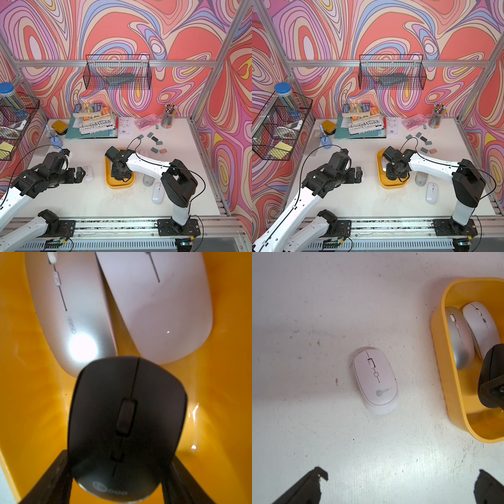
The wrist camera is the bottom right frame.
Which way should the end effector shift to line up with the pale mouse at pixel x=376, y=379, left or right?
left
How far ahead of the fingertips is the pale mouse at pixel x=376, y=379, measured along the gripper's pointing direction in centimetres? Leave out the unit.
16.2
